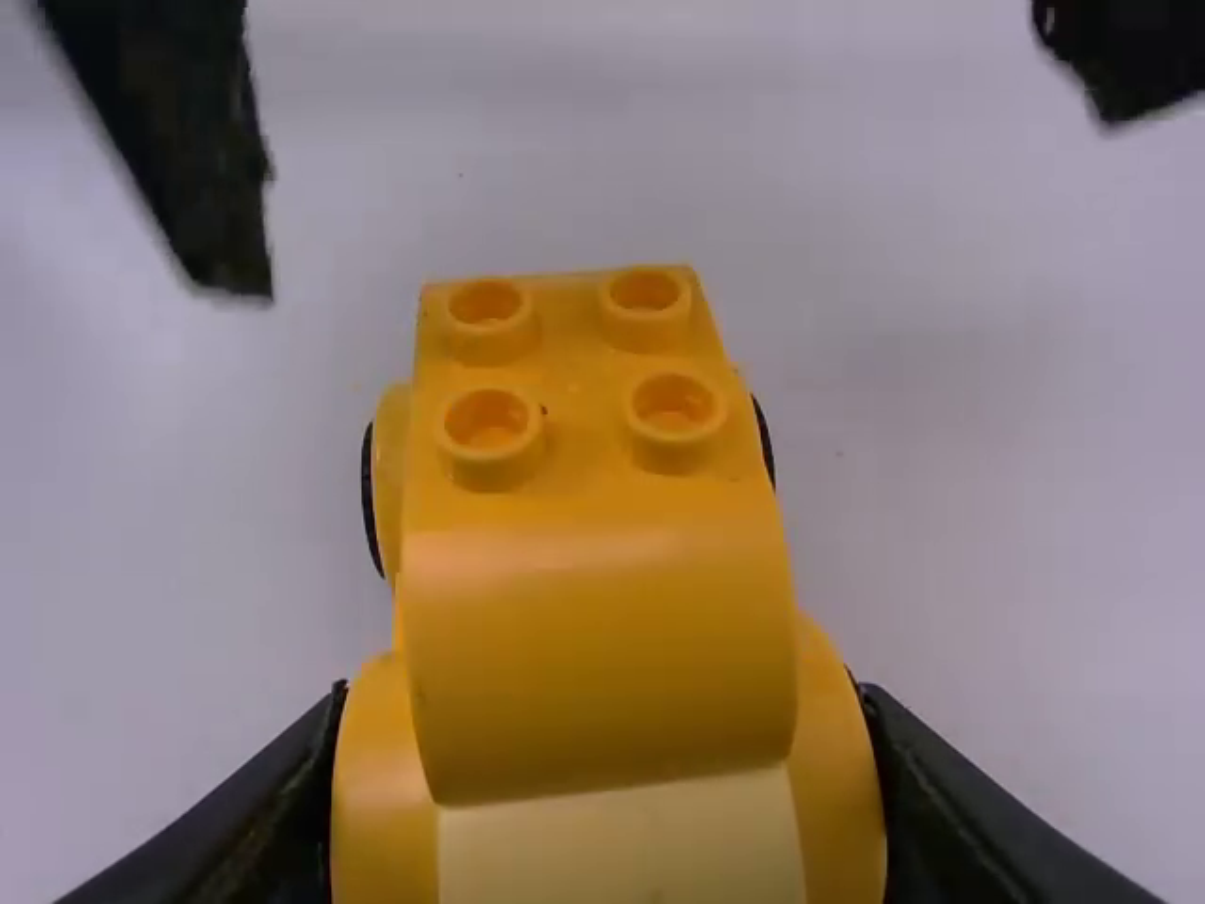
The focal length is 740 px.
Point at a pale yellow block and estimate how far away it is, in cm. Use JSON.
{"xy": [701, 839], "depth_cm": 6.7}
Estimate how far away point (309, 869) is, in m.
0.065
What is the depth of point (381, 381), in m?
0.158
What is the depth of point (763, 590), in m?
0.065
